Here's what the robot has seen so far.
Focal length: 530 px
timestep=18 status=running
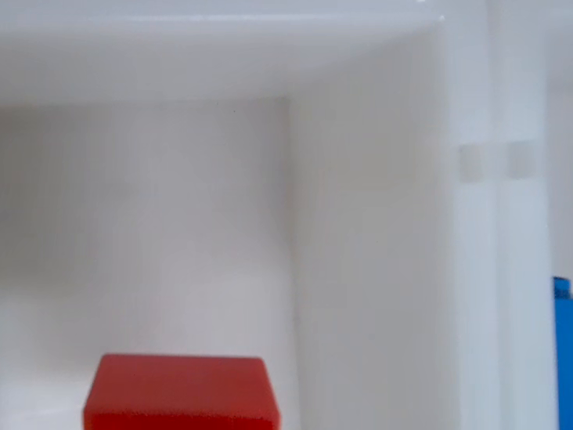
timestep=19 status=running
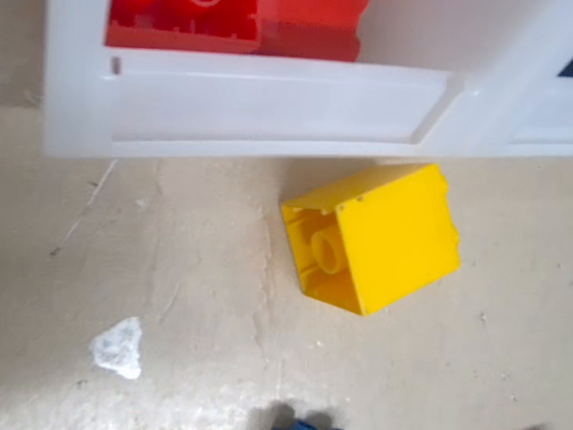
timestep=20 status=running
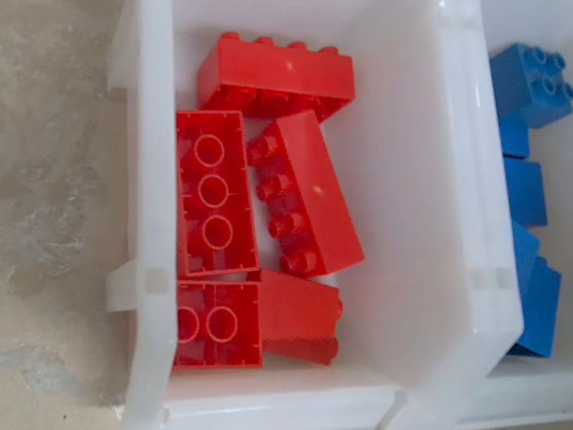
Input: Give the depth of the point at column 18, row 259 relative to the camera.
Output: Approximately 19.6 cm.
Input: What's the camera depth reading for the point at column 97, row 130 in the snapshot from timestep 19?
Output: Estimated at 11.2 cm.
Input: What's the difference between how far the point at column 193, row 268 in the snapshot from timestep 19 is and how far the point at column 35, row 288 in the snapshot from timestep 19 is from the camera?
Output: About 2.4 cm further away.
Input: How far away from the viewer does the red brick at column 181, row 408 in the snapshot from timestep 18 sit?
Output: About 7.6 cm.
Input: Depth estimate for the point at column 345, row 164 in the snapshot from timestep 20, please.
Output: Estimated at 25.2 cm.
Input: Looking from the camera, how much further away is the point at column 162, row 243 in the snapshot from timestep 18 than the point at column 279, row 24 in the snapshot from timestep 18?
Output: Depth difference is 6.0 cm.
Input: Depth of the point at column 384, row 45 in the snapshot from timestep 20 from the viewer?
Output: Estimated at 23.0 cm.
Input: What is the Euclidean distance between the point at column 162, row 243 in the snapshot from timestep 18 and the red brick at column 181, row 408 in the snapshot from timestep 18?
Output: The distance is about 8.7 cm.
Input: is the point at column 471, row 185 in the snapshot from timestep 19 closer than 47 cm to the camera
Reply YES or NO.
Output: YES
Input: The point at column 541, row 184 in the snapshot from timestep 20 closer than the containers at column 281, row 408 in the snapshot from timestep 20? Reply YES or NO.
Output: NO
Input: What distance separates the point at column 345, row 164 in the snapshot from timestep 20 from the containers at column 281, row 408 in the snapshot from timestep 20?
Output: Estimated: 11.0 cm.
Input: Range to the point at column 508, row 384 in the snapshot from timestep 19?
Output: It's about 23.5 cm away.
